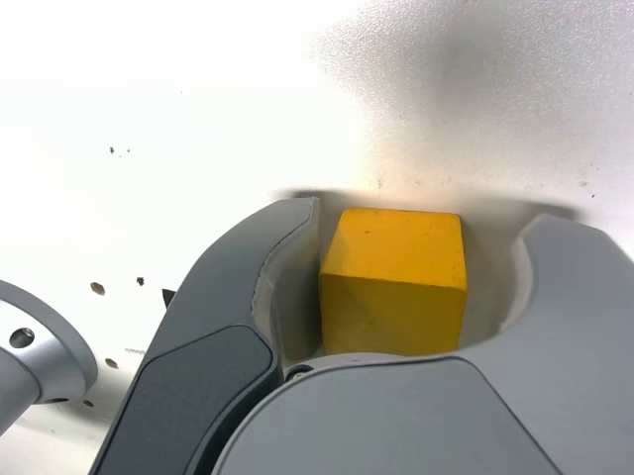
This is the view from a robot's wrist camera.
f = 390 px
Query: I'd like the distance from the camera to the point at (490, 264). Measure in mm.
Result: around 139 mm
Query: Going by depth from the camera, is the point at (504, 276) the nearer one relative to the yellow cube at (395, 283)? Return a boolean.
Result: false
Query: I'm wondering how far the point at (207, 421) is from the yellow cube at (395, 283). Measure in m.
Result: around 0.062 m
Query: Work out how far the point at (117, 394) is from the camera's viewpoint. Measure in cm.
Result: around 26.5 cm
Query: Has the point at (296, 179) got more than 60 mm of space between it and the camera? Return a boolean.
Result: true
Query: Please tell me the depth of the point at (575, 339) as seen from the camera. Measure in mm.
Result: around 62 mm
